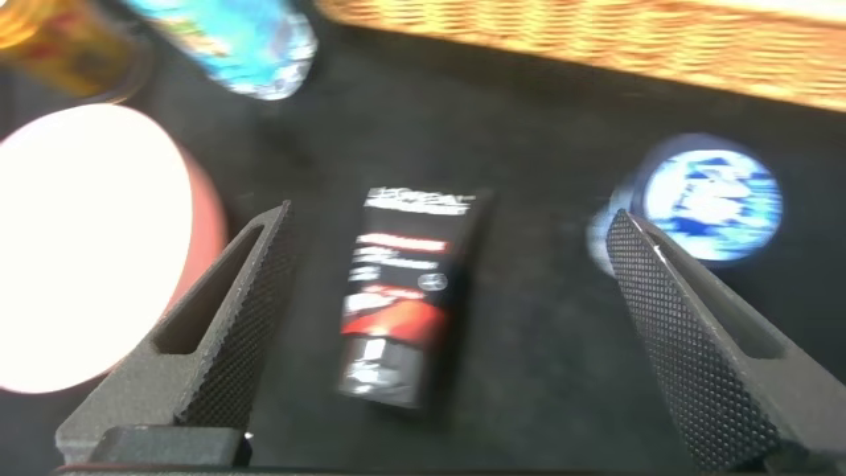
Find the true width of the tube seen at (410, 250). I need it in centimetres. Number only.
5.5
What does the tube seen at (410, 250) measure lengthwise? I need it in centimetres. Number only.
11.9
